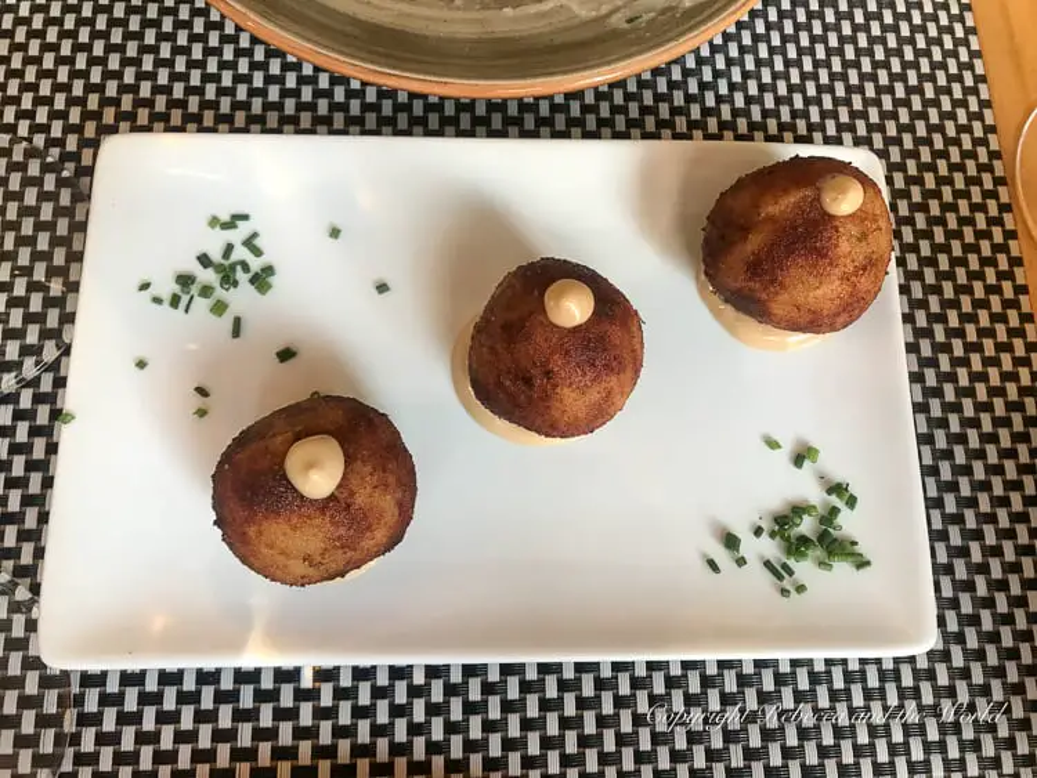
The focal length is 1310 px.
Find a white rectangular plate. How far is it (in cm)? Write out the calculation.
Location: (476, 488)
Endpoints: (75, 371), (918, 467)
Size in pixels = sqrt((918 - 75)^2 + (467 - 371)^2) = 848 px
Real size: about 23.9 cm
Depth = focal length * real size / size in pixels = 1310 * 23.9 / 848 = 36.9 cm
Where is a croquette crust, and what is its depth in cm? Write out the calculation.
Location: (303, 520)
Endpoints: (220, 528), (411, 458)
Size in pixels = sqrt((411 - 220)^2 + (528 - 458)^2) = 203 px
Real size: about 5.2 cm
Depth = focal length * real size / size in pixels = 1310 * 5.2 / 203 = 33.6 cm
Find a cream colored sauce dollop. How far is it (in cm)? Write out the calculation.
Location: (751, 325)
Endpoints: (698, 292), (804, 347)
Size in pixels = sqrt((804 - 698)^2 + (347 - 292)^2) = 119 px
Real size: about 3.4 cm
Depth = focal length * real size / size in pixels = 1310 * 3.4 / 119 = 37.4 cm
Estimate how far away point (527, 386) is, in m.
0.34
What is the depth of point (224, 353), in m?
0.37
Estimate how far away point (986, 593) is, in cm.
37.1
